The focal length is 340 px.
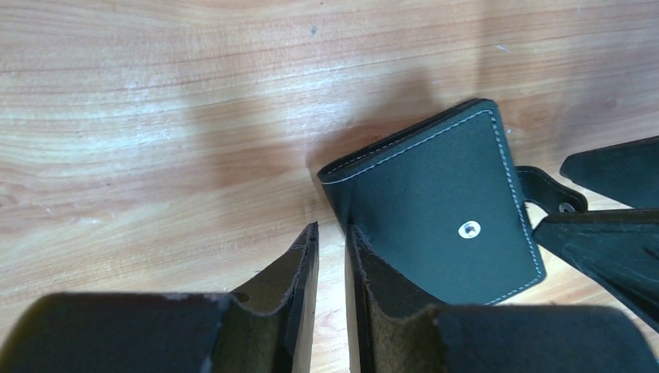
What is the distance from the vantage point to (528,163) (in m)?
0.178

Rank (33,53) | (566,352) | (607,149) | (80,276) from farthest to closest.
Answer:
(607,149)
(80,276)
(33,53)
(566,352)

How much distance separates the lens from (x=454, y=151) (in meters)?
0.139

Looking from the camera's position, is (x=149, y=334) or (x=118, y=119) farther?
(x=118, y=119)

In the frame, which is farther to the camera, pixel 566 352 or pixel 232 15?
pixel 232 15

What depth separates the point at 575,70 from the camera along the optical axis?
0.164m

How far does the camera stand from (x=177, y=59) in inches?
4.59

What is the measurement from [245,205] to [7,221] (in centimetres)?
8.1

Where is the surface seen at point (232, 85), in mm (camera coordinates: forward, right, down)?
(125, -35, -36)

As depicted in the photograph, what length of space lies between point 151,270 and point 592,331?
0.150 metres

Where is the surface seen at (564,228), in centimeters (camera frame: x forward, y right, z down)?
(12.8, 9.0, 1.6)

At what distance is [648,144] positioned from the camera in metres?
0.147

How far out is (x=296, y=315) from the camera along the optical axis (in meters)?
0.063

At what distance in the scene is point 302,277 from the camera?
0.088 meters

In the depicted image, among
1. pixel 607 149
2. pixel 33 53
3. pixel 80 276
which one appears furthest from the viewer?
pixel 607 149

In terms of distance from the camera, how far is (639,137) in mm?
194

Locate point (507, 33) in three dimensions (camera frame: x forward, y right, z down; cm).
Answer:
(14.7, 7.7, -6.6)

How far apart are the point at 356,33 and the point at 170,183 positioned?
90 mm

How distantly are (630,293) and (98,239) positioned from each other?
0.654 feet

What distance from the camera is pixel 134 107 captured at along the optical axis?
0.119 metres

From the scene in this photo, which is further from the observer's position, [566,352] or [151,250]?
[151,250]

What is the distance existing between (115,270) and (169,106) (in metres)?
0.071

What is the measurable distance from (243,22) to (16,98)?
0.075m
